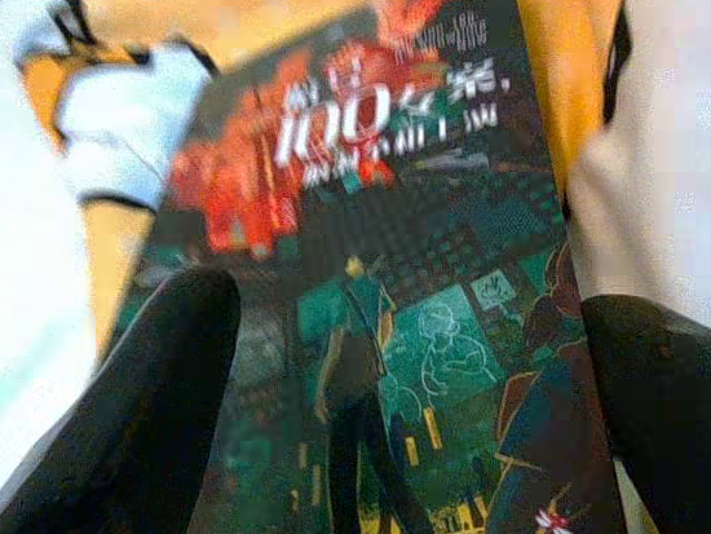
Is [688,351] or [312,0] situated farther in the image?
[312,0]

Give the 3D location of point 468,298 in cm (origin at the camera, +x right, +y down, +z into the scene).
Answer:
(2.5, 0.7, 11.3)

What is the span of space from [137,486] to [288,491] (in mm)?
58

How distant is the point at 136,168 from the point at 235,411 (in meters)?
0.121

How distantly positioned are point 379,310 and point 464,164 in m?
0.044

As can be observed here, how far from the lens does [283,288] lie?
5.71 inches

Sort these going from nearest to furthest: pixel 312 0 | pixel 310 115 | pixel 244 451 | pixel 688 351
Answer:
1. pixel 688 351
2. pixel 244 451
3. pixel 310 115
4. pixel 312 0

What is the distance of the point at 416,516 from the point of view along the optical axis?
9.7 centimetres

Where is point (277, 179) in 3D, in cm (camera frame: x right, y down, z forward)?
(-2.5, -2.8, 16.9)

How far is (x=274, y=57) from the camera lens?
209 mm

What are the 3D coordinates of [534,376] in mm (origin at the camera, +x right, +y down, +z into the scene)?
(34, 21, 98)

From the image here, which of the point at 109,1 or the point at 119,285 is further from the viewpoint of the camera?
the point at 109,1

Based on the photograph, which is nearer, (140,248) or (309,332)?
(309,332)

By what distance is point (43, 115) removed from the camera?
249 millimetres

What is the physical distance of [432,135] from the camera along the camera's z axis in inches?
5.72

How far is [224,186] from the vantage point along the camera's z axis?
17.9 centimetres

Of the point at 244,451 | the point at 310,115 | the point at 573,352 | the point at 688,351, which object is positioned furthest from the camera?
the point at 310,115

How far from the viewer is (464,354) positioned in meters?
0.107

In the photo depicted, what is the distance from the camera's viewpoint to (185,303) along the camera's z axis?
0.272 feet

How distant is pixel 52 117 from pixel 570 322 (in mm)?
248

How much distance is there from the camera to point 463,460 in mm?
97

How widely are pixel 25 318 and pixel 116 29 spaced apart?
140 mm

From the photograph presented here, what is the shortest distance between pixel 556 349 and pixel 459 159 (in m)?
0.059
